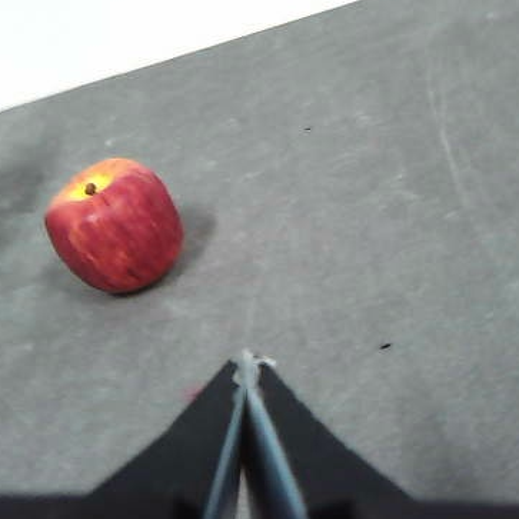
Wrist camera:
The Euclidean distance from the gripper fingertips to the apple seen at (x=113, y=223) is 22.3 centimetres.
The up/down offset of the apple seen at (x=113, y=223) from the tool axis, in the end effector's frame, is 3.8 centimetres down.
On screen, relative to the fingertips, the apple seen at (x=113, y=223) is higher.
